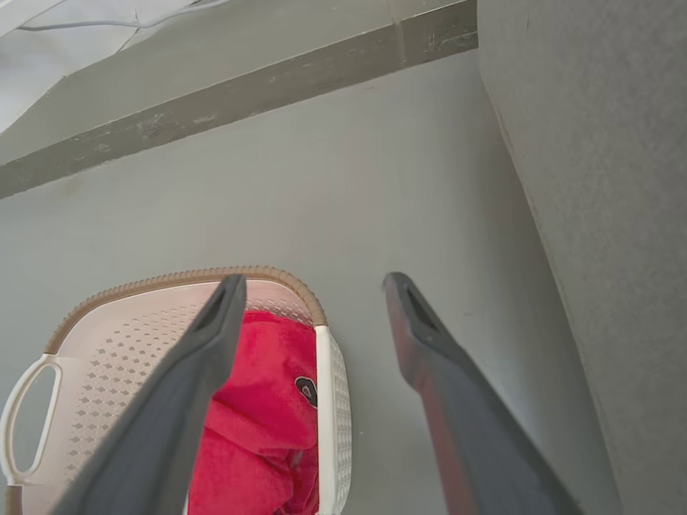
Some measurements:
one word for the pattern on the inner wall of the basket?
perforated

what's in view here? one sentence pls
A pale basket with a tan rim holding red fabric sits on a grey floor, beside a large grey object, with the two gripper fingers in front.

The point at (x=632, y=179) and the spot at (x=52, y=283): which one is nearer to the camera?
The point at (x=632, y=179) is in front.

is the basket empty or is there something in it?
There's something in it.

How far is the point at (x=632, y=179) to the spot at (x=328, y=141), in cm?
Roughly 39.3 centimetres in a straight line.

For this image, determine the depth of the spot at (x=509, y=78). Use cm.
Roughly 25.9 centimetres from the viewpoint.

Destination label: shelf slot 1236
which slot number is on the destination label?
Slot 1236

